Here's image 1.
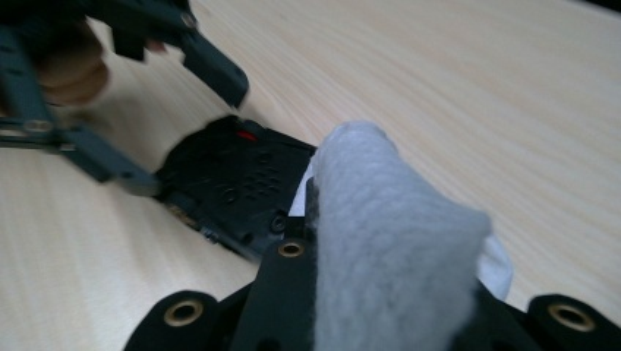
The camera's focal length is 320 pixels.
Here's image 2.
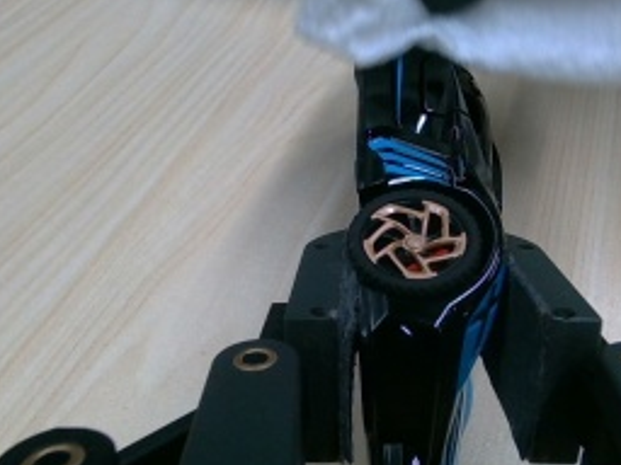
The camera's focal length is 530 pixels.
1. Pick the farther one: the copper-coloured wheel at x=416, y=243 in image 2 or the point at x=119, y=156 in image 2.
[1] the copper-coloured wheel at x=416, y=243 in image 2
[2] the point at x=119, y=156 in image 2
[2] the point at x=119, y=156 in image 2
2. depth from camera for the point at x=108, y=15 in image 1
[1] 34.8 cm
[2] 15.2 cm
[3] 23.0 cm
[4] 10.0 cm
[2] 15.2 cm
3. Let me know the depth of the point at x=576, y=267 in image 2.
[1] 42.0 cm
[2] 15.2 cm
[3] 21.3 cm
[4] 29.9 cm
[2] 15.2 cm
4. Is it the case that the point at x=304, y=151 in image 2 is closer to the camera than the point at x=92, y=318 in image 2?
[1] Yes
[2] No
[2] No
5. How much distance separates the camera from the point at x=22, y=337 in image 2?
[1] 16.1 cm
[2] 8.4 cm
[1] 16.1 cm
